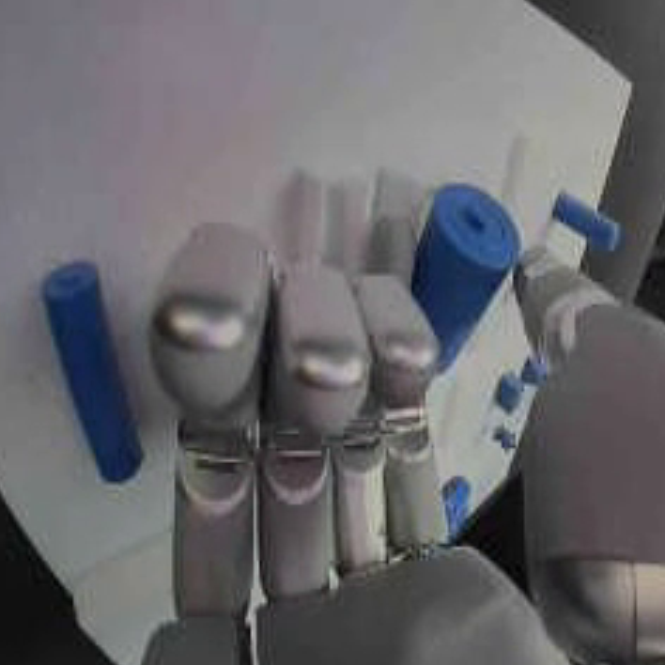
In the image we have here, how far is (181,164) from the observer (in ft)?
0.310

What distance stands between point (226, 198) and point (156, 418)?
61 millimetres

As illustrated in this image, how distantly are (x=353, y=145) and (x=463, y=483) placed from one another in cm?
26.0

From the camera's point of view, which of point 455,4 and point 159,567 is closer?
point 455,4

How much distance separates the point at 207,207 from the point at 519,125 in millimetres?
139

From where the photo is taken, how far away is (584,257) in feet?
0.924

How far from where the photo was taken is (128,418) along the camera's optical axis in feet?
0.347

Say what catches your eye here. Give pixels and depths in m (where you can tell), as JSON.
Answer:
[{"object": "slim blue peg", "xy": [88, 373]}, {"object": "short blue cylinder", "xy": [457, 263], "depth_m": 0.118}]

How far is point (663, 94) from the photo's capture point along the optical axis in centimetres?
25.3

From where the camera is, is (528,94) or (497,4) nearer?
(497,4)

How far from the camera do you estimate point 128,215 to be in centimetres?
9.3

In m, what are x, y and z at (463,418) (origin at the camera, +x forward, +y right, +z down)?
(0.252, 0.090, 0.049)

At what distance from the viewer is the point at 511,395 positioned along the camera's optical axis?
24.7 cm

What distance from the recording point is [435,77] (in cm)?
12.0

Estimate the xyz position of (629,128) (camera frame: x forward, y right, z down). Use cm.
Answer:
(23.4, 24.0, -14.4)

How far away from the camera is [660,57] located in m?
0.218

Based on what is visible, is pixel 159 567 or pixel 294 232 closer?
pixel 294 232

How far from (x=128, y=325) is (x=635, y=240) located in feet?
1.761
